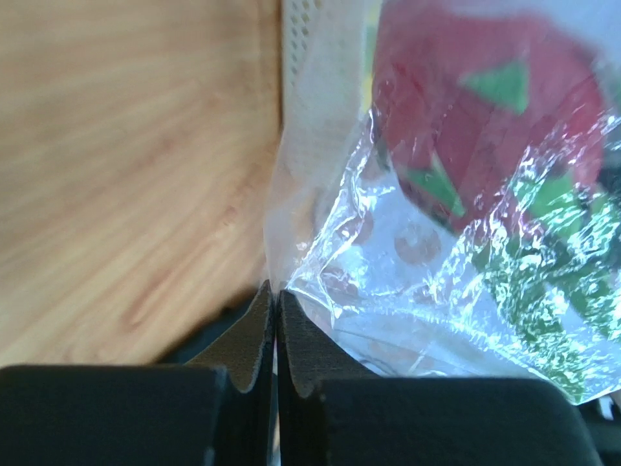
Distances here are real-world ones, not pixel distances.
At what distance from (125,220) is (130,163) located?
3.1 cm

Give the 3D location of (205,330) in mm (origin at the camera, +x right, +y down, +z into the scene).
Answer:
(-80, 73, 310)

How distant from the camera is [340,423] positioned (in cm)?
3.1

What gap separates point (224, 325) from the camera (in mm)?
330

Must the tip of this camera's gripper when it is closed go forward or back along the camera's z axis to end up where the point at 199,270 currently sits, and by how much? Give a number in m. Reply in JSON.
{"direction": "forward", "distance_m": 0.160}

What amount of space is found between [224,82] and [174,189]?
0.334 feet

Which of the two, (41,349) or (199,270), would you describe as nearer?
(41,349)

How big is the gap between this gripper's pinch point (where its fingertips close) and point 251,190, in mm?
249

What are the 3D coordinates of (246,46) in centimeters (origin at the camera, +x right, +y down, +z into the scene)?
(-5.4, -15.3, 34.2)

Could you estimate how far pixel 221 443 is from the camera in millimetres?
35

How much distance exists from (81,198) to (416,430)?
200 mm

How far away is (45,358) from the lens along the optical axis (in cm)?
17.9

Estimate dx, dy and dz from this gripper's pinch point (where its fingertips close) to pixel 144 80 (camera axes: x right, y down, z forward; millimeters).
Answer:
(-80, -105, 78)

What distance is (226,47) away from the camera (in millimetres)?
311

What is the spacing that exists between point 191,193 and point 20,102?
0.445 ft

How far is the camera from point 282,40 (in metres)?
0.403

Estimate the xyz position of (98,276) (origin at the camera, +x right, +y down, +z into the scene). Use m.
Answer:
(-0.109, 0.022, 0.207)

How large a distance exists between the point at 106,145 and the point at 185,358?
0.151 m

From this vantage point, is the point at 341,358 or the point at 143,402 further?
the point at 341,358

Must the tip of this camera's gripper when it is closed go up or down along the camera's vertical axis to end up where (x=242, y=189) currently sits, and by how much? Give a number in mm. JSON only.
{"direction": "up", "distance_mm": 58}

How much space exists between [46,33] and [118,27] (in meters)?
0.046

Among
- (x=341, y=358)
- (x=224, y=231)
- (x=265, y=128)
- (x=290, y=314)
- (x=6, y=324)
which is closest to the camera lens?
(x=341, y=358)

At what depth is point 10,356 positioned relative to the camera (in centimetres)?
16.2

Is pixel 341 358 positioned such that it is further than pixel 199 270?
No

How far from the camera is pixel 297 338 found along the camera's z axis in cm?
9.5

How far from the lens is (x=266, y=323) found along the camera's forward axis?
0.104 m

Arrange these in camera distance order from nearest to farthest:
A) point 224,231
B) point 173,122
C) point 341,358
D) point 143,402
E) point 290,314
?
point 143,402 < point 341,358 < point 290,314 < point 173,122 < point 224,231
